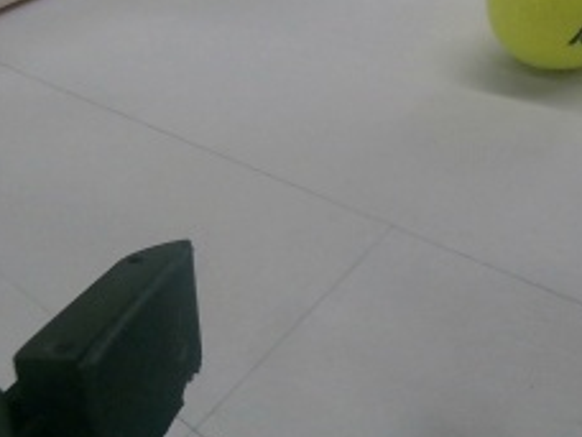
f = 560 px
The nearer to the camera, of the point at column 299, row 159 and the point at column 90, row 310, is the point at column 90, row 310.
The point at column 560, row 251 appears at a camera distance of 17 cm.
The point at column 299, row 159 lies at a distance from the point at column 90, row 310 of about 16 cm.
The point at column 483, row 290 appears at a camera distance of 16 cm.
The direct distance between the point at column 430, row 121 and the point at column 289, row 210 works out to 8 cm.
